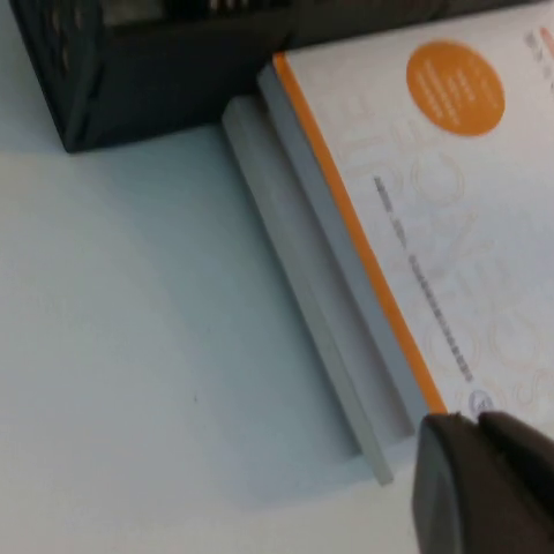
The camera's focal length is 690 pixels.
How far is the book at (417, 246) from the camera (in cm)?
30.8
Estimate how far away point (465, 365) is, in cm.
27.5
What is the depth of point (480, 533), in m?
0.075
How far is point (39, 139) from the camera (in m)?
0.324
